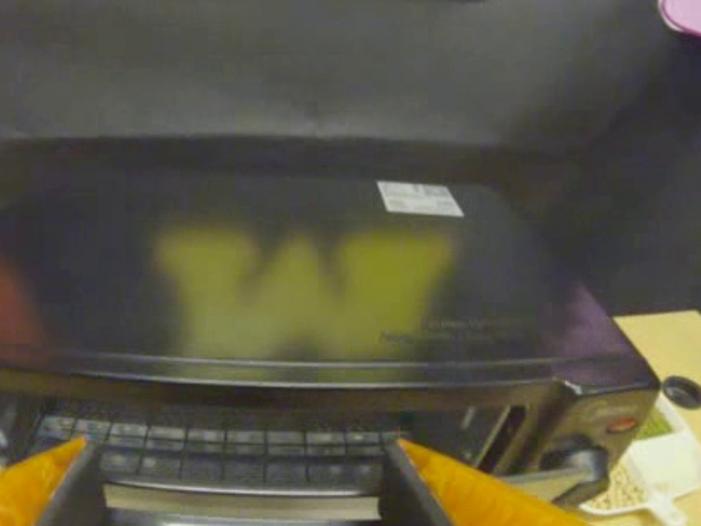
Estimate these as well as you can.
**Find the distance between the point at 401,219 and the camera. Reply in plain English.**
The distance from the camera to the point at 401,219 is 32.3 cm.

**Between the point at 693,23 and the point at 234,200, what's closest to the camera? Reply in plain English.**
Between the point at 693,23 and the point at 234,200, the one that comes first in depth is the point at 234,200.

**Find the depth of the point at 667,446. Reply in plain English.**
From the lens, the point at 667,446 is about 39.2 cm away.

